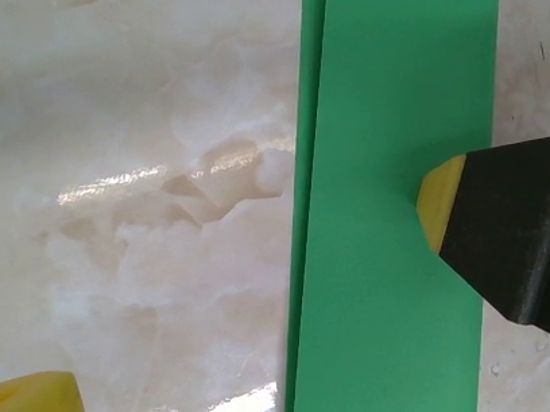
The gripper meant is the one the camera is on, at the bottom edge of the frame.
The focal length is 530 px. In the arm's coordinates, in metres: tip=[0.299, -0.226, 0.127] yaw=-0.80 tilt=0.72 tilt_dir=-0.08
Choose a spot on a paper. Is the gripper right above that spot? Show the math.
Paper: at (387, 203)
Where the gripper would land: (152, 301)
Gap right in the image ≈ 0.094 m
Gap up in the image ≈ 0.035 m
Image right, in the arm's axes = (cos(yaw), sin(yaw)) = (cos(-0.80), sin(-0.80)) = (0.697, -0.717)
Image up, in the arm's axes = (-sin(yaw), cos(yaw)) = (0.717, 0.697)
Move = gap right · image right + gap up · image up = 0.094 · (0.697, -0.717) + 0.035 · (0.717, 0.697) = (0.091, -0.043) m
Goal = tip + move = (0.299, -0.226) + (0.091, -0.043) = (0.390, -0.269) m
Length of the move = √(0.091² + (-0.043)²) = 0.101 m
Lined up (within 0.02 m)? 0.101 ≥ 0.02, so no
